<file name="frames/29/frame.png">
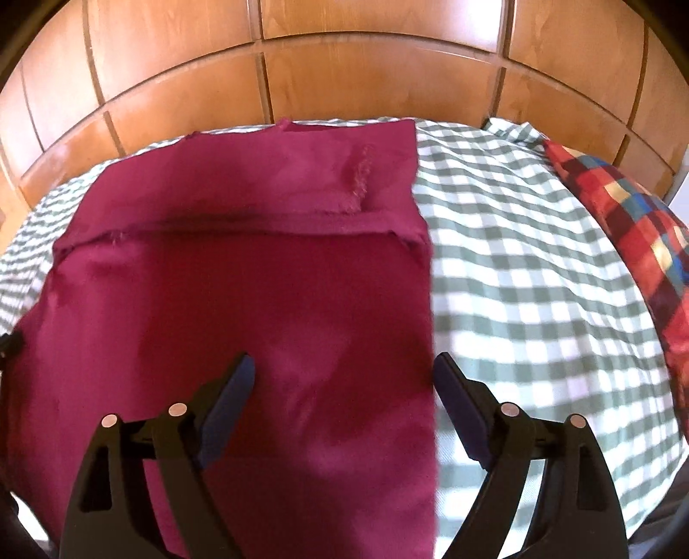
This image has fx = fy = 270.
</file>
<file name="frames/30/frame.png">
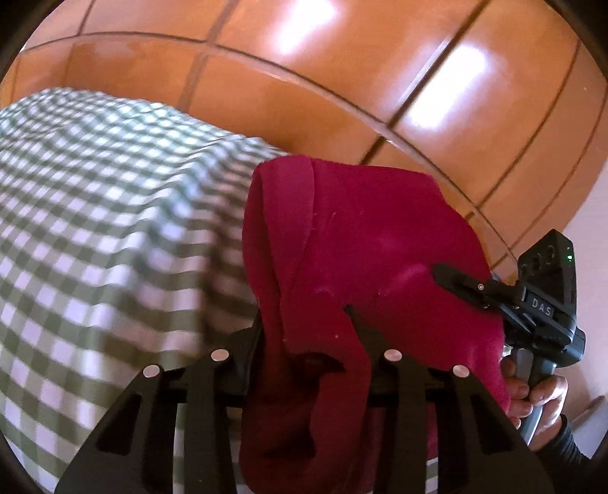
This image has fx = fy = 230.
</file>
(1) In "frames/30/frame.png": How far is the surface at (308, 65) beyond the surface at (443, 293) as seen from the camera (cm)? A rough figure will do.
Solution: 18 centimetres.
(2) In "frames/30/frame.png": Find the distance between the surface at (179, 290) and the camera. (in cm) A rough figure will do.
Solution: 13 centimetres.
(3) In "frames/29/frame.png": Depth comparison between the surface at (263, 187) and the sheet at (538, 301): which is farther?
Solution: The surface at (263, 187).
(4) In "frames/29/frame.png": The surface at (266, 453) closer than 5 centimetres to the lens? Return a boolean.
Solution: False
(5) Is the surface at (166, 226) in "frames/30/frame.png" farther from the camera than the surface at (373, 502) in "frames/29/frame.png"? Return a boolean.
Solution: True
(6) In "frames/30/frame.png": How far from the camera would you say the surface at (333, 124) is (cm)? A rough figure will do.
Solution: 41 centimetres.
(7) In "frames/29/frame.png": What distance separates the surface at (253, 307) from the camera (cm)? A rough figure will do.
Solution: 15 centimetres.
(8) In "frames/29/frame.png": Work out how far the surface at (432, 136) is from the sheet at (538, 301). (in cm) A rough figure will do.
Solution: 26 centimetres.
